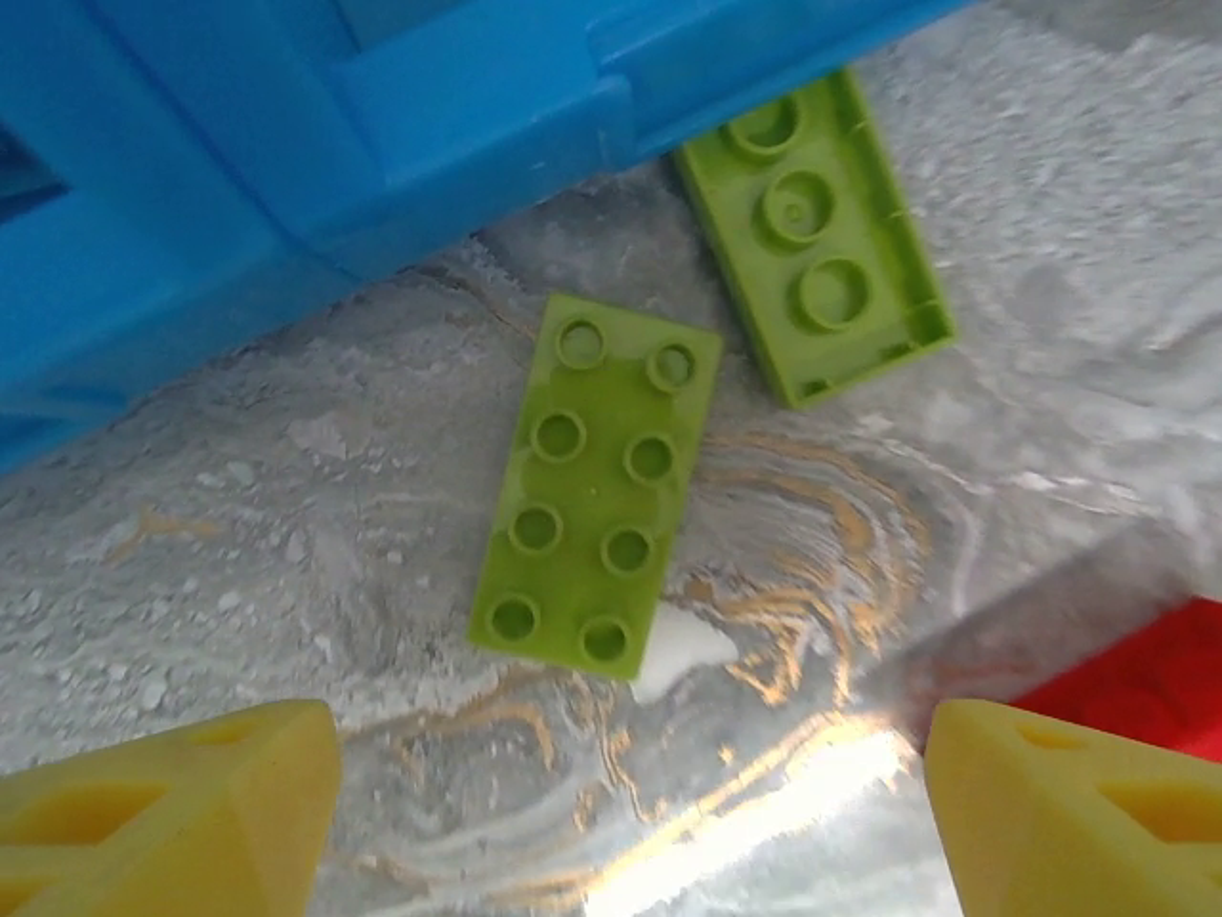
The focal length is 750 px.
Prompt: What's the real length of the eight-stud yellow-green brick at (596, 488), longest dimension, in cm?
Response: 6.3 cm.

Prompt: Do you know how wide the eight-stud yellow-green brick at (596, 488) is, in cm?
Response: 3.1 cm.

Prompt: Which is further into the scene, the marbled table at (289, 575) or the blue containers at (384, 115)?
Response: The marbled table.

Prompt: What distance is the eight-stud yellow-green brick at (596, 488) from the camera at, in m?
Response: 0.131 m.

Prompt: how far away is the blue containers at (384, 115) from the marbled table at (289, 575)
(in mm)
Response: 90 mm.

